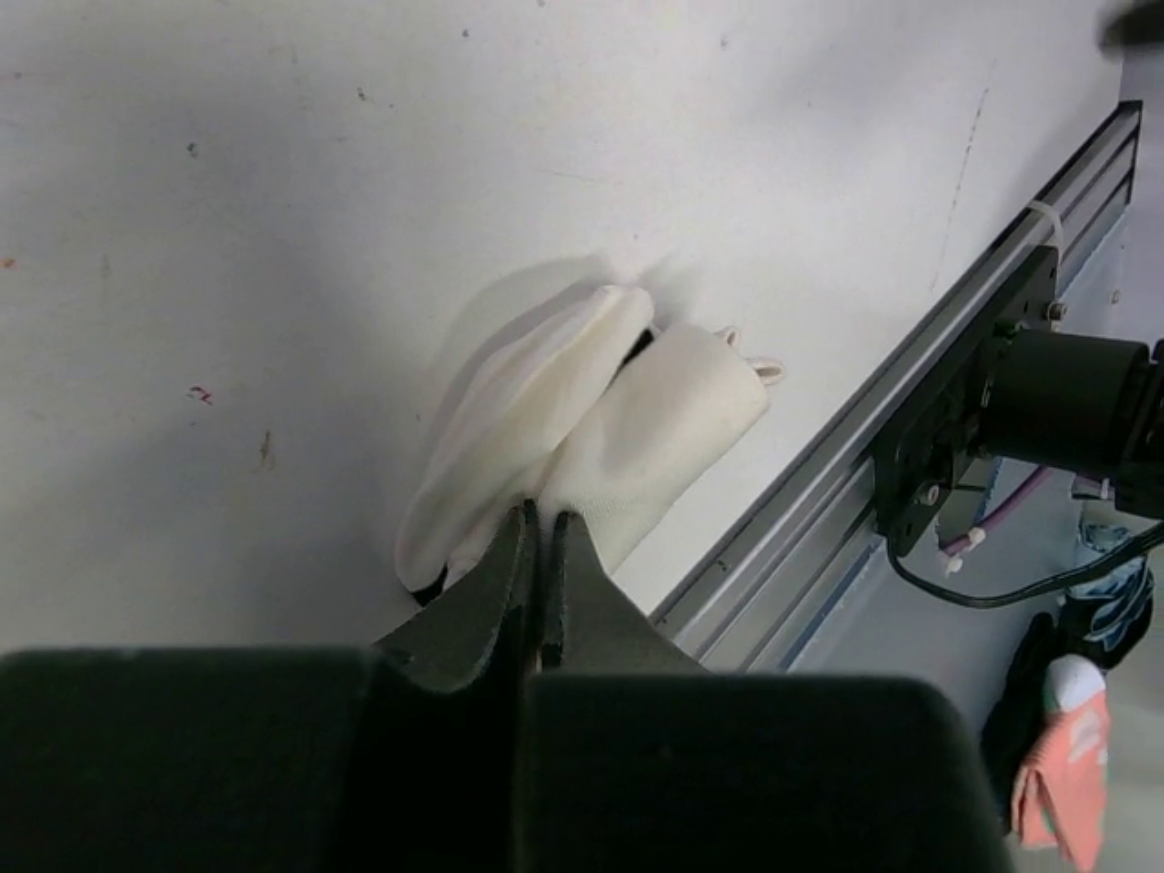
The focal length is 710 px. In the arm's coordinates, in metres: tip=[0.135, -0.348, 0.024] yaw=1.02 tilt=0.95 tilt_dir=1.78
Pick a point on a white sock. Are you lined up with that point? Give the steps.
White sock: at (601, 428)
Going straight down, the gripper lands at: (501, 504)
Gap right in the image ≈ 0.012 m
Gap up in the image ≈ 0.019 m
Image right, in the arm's axes = (cos(yaw), sin(yaw)) = (cos(1.02), sin(1.02)) = (0.523, 0.852)
Image up, in the arm's axes = (-sin(yaw), cos(yaw)) = (-0.852, 0.523)
Move = gap right × image right + gap up × image up = 0.012 × (0.523, 0.852) + 0.019 × (-0.852, 0.523) = (-0.010, 0.020) m
Target = tip + move = (0.135, -0.348) + (-0.010, 0.020) = (0.125, -0.328) m
Length of the move = √((-0.010)² + 0.020²) = 0.022 m
Lined up (within 0.02 m)? 0.022 ≥ 0.02, so no
